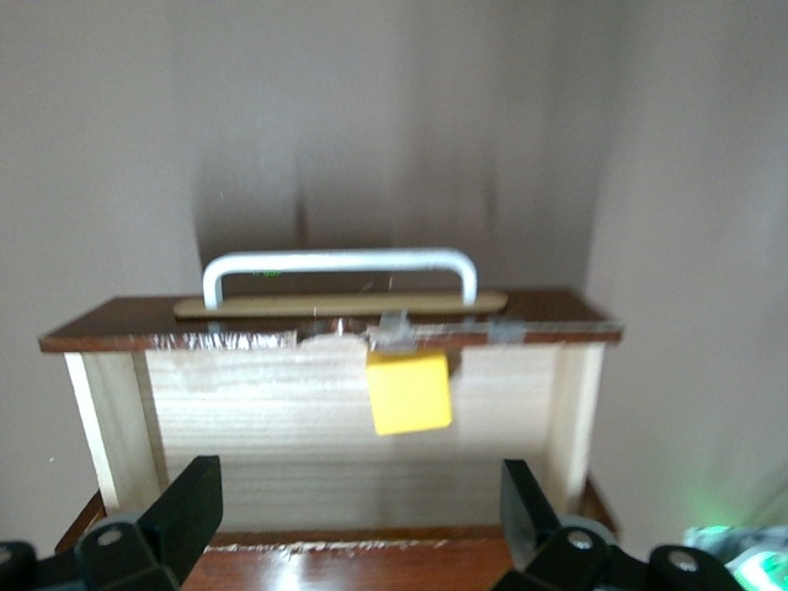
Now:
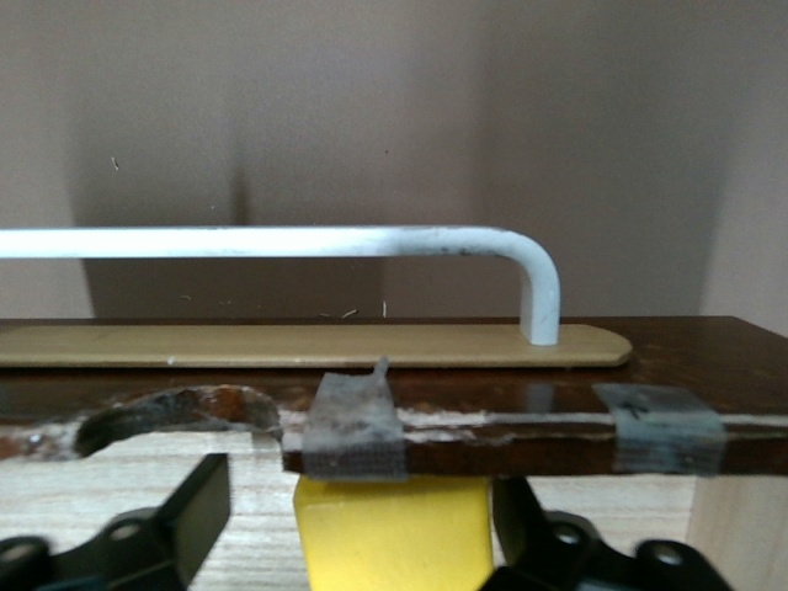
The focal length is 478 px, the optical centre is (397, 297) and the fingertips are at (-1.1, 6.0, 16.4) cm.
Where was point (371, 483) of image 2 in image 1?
[401, 354]
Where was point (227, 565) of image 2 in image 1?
[318, 419]
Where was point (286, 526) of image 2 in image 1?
[347, 398]
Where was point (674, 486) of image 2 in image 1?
[543, 371]
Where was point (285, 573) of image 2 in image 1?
[345, 422]
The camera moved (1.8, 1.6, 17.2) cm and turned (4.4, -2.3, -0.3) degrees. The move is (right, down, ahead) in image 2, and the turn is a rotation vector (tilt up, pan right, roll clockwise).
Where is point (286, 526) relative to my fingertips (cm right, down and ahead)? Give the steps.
Same point in image 1: (347, 398)
Lens distortion: small
Without the rotation = (347, 398) rotated by (-4.4, 2.3, 0.3) degrees = (365, 436)
Disparity in y = 436 − 526 = -90 px
Pixels from centre = 436 − 297 = 139 px
Depth = (focal length × move down − pixels from centre × move ahead) / disparity = (478 × 1.6 − 139 × 17.2) / (-90) = (764.8 − 2390.8) / (-90) = -1626 / (-90) = 18.1 cm
Right of the camera = (x − centre x) × depth / focal length = (286 − 397) × 18.1 / 478 = -4.2 cm
Down from the camera = (y − centre y) × depth / focal length = (526 − 297) × 18.1 / 478 = 8.7 cm
From the fingertips = (right, down, depth) − fingertips = (-4.2, 8.7, 18.1) − (-1.1, 6.0, 16.4) = (-3.1, 2.7, 1.7) cm
Would the fingertips close on that exact spot? no
